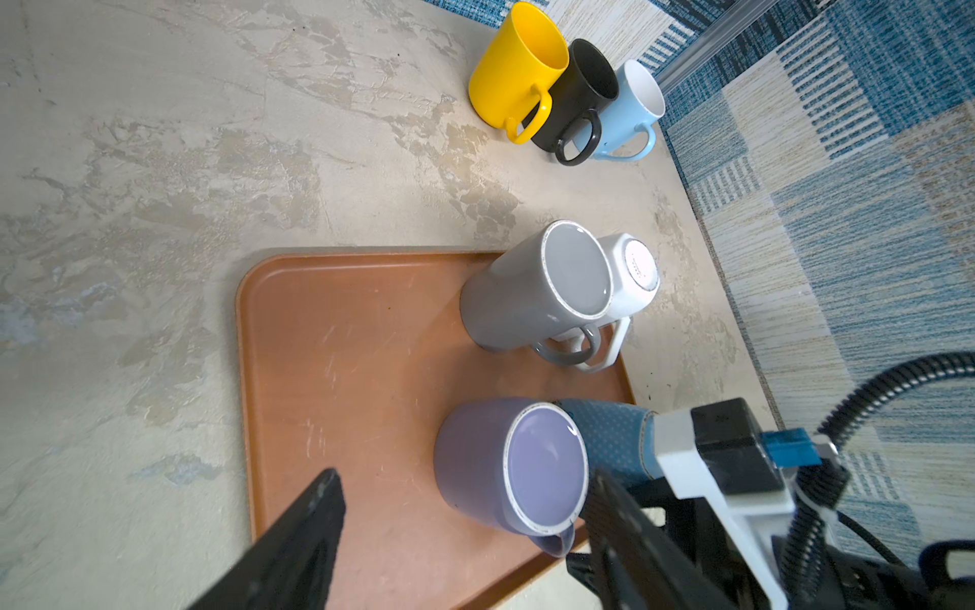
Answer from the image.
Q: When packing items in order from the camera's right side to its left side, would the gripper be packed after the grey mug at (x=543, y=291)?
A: yes
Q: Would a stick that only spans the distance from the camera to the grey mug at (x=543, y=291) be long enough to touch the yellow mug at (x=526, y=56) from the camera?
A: no
